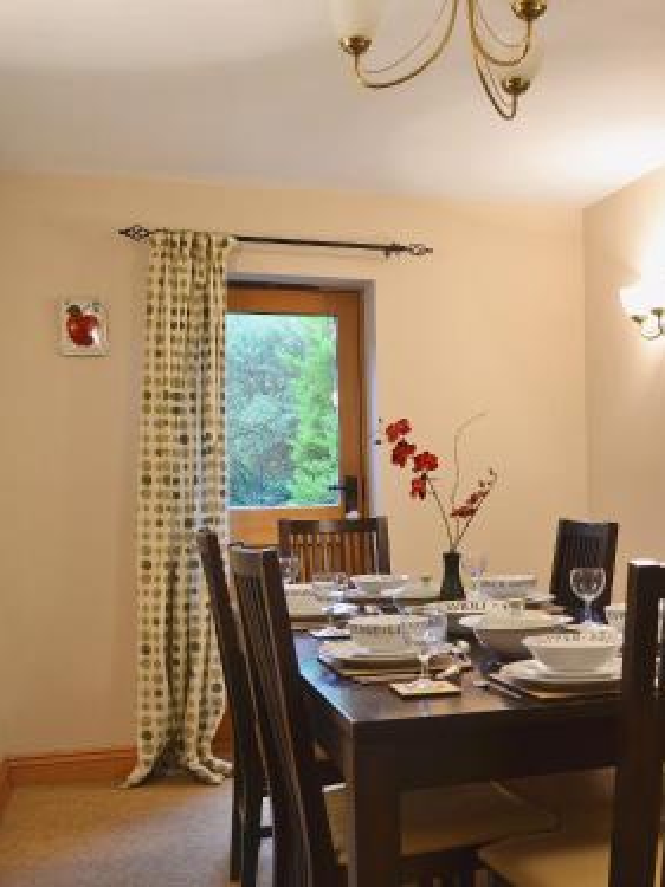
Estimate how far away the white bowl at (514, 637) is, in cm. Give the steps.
Opposite edges: (460, 624), (567, 618)
Actual span ≈ 23.0 cm
Span in the image = √((567 - 460)² + (624 - 618)²) = 107 px
Focal length ≈ 1090 px
Depth = focal length × actual span / span in the image = 1090 × 23.0 / 107 = 234.3 cm
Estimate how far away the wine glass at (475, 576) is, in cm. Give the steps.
Opposite edges: (472, 555), (474, 598)
Actual span ≈ 11.5 cm
Span in the image = √((474 - 472)² + (598 - 555)²) = 43 px
Depth = focal length × actual span / span in the image = 1090 × 11.5 / 43 = 291.5 cm
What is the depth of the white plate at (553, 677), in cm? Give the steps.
Opposite edges: (498, 672), (621, 670)
Actual span ≈ 22.0 cm
Span in the image = √((621 - 498)² + (672 - 670)²) = 123 px
Depth = focal length × actual span / span in the image = 1090 × 22.0 / 123 = 195.0 cm
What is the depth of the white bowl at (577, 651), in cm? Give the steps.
Opposite edges: (525, 646), (620, 646)
Actual span ≈ 17.1 cm
Span in the image = 620 - 525 = 95 px
Depth = focal length × actual span / span in the image = 1090 × 17.1 / 95 = 196.2 cm
